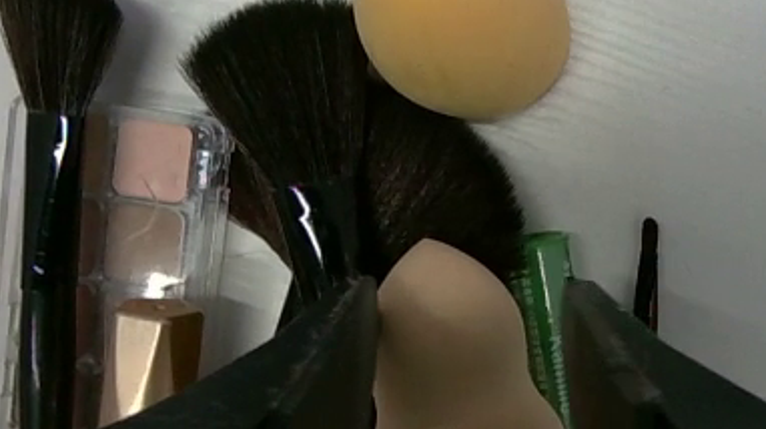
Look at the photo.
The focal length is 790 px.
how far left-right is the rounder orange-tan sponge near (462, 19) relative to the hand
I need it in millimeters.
left by 1
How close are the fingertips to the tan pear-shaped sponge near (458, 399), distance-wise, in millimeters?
20
